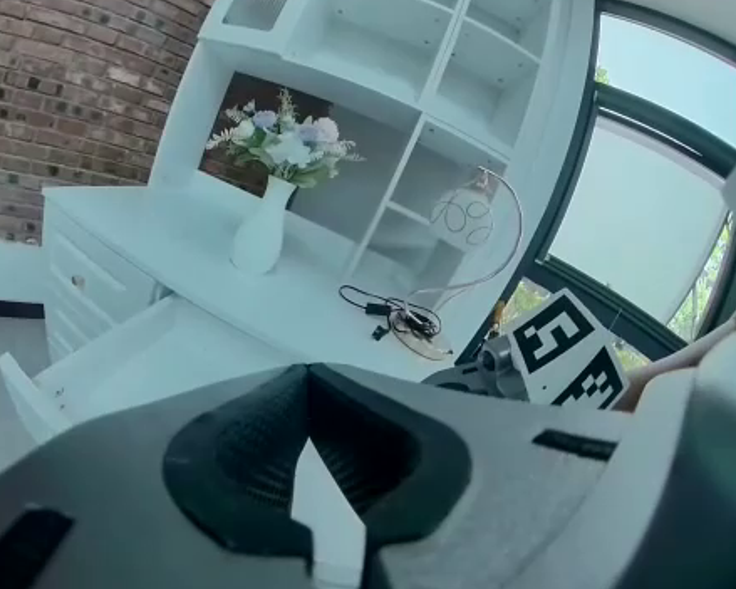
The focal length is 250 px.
Query: How far back from the drawer seen at (141,356) is the point at (394,44) along the optical axis in cm?
Result: 33.1 cm behind.
Query: Which lies at the greater depth: the point at (237,140) or the point at (425,418)?
Result: The point at (237,140) is the farther one.
Query: The point at (225,195) is how far from the camera in cm?
Result: The camera is 80.1 cm from the point at (225,195).
Query: How far away does the point at (282,140) sit from the point where this was shot in cm?
Result: The point at (282,140) sits about 34.6 cm away.
Query: Distance of the point at (334,31) from the lens in cm?
Result: Approximately 60.0 cm.
Query: Would the point at (349,121) be more than 61 cm from the camera in this shot?
Result: yep
Query: The point at (334,31) is how far from the drawer seen at (141,356) in cm?
Result: It comes to 111.9 cm.
